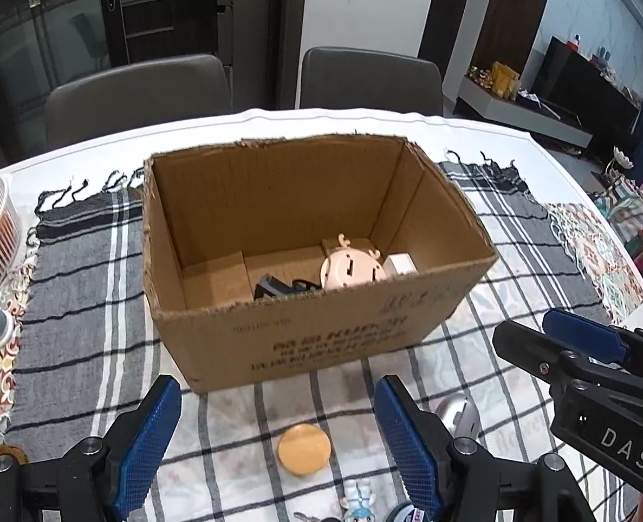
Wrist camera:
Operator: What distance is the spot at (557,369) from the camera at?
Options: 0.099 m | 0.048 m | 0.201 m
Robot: 0.099 m
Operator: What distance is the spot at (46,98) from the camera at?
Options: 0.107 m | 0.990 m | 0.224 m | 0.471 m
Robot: 0.990 m
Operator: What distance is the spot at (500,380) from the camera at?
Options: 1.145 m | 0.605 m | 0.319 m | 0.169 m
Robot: 0.319 m
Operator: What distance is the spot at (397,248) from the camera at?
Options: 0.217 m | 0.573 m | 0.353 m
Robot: 0.353 m
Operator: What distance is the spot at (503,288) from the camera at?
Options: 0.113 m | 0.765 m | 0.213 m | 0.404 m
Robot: 0.404 m
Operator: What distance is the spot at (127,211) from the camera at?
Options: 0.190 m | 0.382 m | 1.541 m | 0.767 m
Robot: 0.382 m
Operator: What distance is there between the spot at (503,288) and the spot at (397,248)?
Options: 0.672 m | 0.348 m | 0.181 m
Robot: 0.181 m
